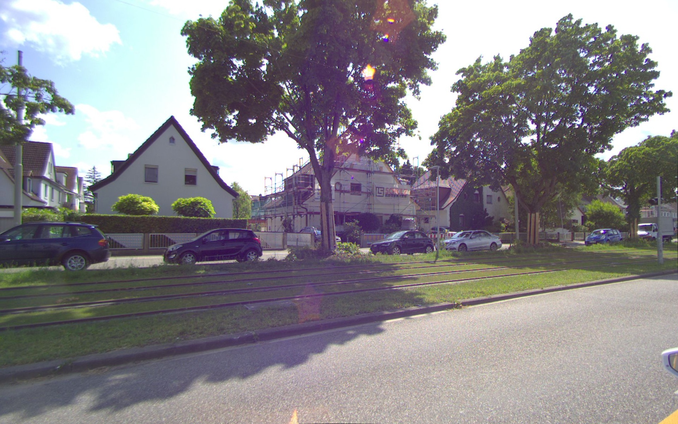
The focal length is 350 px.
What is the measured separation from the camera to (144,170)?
25.1 metres

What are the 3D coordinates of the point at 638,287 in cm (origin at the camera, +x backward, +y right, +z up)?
(-821, 701, -166)

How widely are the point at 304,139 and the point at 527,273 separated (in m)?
10.9

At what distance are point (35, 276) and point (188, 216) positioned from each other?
447 inches

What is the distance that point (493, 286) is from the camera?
8104 millimetres

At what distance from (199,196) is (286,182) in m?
14.1

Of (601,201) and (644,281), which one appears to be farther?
(601,201)

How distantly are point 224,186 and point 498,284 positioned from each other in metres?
23.4

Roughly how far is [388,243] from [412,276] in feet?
27.5

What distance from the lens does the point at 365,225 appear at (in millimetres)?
31555

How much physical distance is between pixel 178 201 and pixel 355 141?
12258mm

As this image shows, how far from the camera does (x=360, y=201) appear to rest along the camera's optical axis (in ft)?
112

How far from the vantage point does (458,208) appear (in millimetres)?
40993

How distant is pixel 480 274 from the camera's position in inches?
407

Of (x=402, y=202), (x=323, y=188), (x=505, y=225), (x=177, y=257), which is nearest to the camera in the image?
(x=177, y=257)

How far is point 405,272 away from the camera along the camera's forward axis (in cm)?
1100

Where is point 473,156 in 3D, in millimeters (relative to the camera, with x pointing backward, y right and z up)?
(-28072, 10608, 4488)

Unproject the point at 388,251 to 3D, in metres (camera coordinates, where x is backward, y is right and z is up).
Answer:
(-17.64, 2.39, -1.79)

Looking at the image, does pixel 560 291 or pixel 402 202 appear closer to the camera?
pixel 560 291

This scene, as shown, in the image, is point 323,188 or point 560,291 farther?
point 323,188

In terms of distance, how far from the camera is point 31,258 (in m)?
10.9

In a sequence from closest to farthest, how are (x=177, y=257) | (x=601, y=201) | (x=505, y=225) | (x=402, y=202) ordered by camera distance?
(x=177, y=257) < (x=402, y=202) < (x=505, y=225) < (x=601, y=201)

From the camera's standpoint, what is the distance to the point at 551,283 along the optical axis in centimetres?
857
